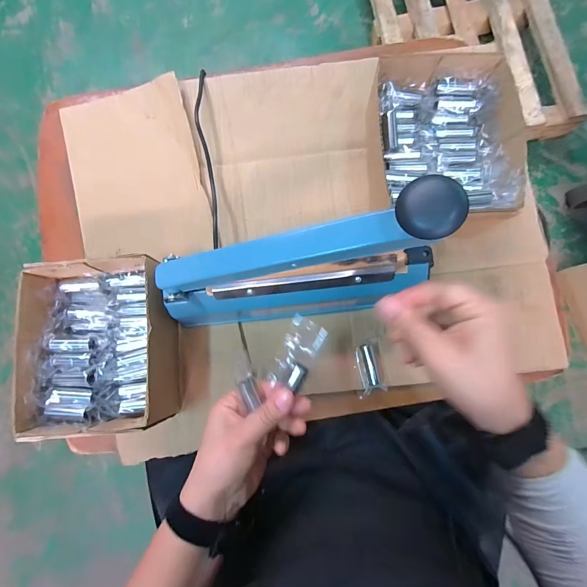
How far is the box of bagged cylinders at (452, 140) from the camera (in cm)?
42.0
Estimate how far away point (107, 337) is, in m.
0.348
